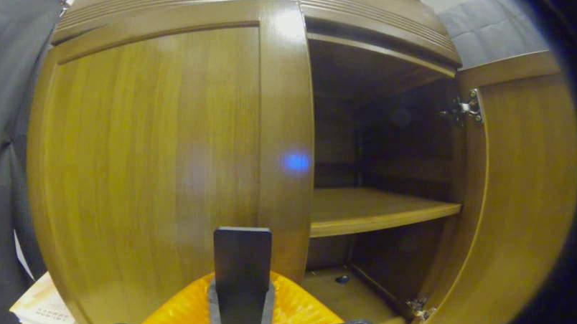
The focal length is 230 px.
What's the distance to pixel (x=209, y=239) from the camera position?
6.5 inches
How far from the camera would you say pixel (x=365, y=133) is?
21.2 inches
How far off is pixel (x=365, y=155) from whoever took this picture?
21.2 inches
